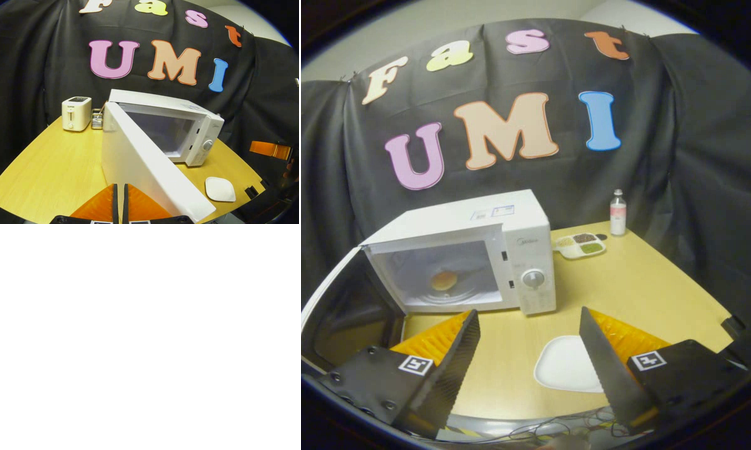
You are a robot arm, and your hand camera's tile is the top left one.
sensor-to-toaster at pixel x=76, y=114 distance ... 54.2 centimetres
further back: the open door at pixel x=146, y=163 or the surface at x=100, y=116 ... the surface at x=100, y=116
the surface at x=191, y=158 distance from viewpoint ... 47.3 centimetres
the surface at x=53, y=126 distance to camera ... 55.0 centimetres
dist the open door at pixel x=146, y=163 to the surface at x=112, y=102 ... 24.2 centimetres
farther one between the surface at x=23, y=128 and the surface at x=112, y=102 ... the surface at x=23, y=128
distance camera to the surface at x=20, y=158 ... 25.2 centimetres
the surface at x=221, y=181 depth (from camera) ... 39.1 centimetres
